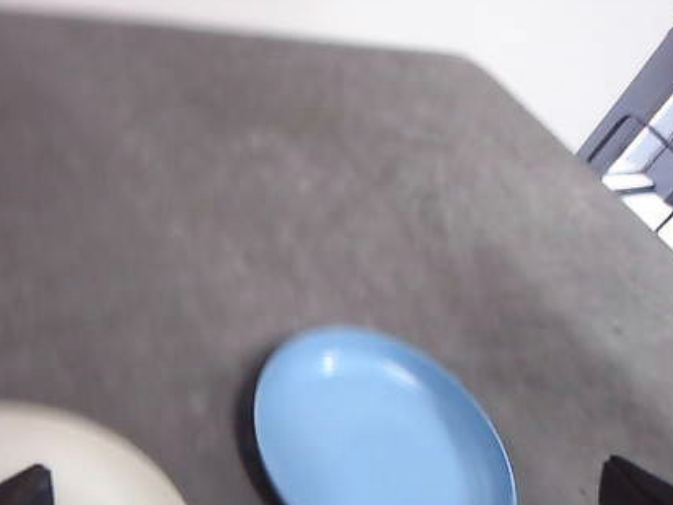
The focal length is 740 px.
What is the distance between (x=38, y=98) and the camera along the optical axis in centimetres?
64.5

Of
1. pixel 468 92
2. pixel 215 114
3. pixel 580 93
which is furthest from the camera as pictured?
pixel 580 93

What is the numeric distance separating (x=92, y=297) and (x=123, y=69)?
318 millimetres

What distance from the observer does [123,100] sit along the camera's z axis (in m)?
0.70

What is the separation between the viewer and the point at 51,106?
64.5 cm

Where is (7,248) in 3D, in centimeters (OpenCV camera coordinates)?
(-22.6, -0.3, 50.9)

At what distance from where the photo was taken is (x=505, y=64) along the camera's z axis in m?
1.34

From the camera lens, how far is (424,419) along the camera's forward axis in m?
0.56

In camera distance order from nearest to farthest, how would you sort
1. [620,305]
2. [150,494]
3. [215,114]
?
1. [150,494]
2. [215,114]
3. [620,305]

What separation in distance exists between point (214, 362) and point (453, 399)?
18.9 cm

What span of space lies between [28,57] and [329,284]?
1.125ft

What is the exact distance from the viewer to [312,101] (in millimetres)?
878

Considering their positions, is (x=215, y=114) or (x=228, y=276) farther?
(x=215, y=114)

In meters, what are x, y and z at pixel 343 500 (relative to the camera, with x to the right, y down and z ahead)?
(0.004, 0.161, 0.469)

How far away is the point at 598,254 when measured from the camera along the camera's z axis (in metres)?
0.93

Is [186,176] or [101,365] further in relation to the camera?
[186,176]

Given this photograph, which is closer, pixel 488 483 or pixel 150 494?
pixel 150 494

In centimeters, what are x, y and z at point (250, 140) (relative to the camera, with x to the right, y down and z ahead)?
(-8.7, -11.2, 75.5)

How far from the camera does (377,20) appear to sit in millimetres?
1070

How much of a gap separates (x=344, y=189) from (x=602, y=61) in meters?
0.97

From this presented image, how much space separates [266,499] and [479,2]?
0.94 metres

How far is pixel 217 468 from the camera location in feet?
1.49

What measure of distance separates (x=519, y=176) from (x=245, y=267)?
0.51 metres
